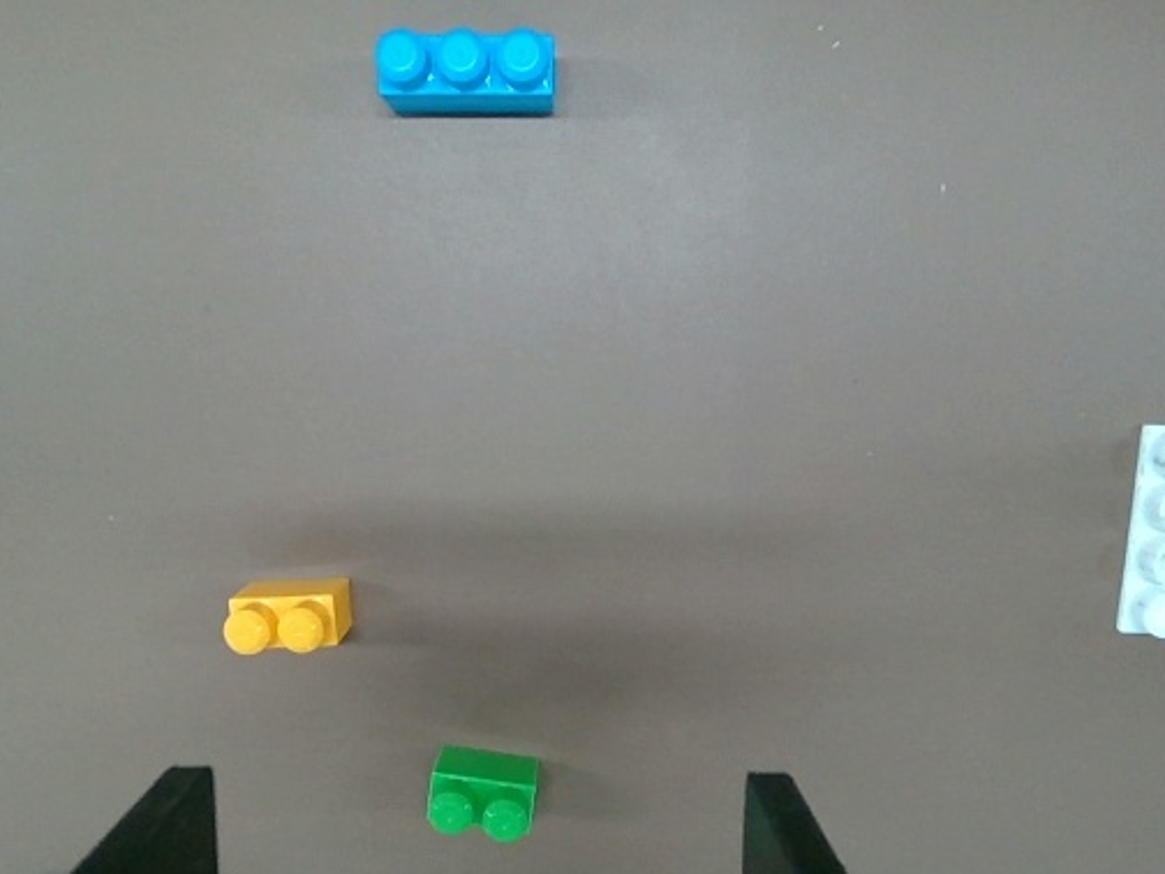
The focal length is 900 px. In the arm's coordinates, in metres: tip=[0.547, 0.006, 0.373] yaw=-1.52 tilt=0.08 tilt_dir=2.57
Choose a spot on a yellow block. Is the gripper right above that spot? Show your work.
Yellow block: pixel (299, 616)
Going straight down, the gripper lands at: (554, 456)
Offset right in the image ≈ -0.143 m
Offset up in the image ≈ -0.079 m
Image right, in the arm's axes = (cos(yaw), sin(yaw)) = (cos(-1.52), sin(-1.52)) = (0.051, -0.999)
Image up, in the arm's axes = (-sin(yaw), cos(yaw)) = (0.999, 0.051)
Move = offset right · image right + offset up · image up = -0.143 · (0.051, -0.999) + (-0.079) · (0.999, 0.051) = (-0.086, 0.139) m
Target = tip + move = (0.547, 0.006) + (-0.086, 0.139) = (0.461, 0.145) m
Distance to move = √((-0.086)² + 0.139²) = 0.163 m
Lined up (within 0.02 m)? 0.163 ≥ 0.02, so no
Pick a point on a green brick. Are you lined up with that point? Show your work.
Green brick: pixel (479, 787)
Going straight down, the gripper lands at: (554, 456)
Offset right in the image ≈ -0.048 m
Offset up in the image ≈ -0.190 m
Image right, in the arm's axes = (cos(yaw), sin(yaw)) = (cos(-1.52), sin(-1.52)) = (0.051, -0.999)
Image up, in the arm's axes = (-sin(yaw), cos(yaw)) = (0.999, 0.051)
Move = offset right · image right + offset up · image up = -0.048 · (0.051, -0.999) + (-0.190) · (0.999, 0.051) = (-0.192, 0.038) m
Target = tip + move = (0.547, 0.006) + (-0.192, 0.038) = (0.355, 0.044) m
Distance to move = √((-0.192)² + 0.038²) = 0.196 m
Lined up (within 0.02 m)? 0.196 ≥ 0.02, so no
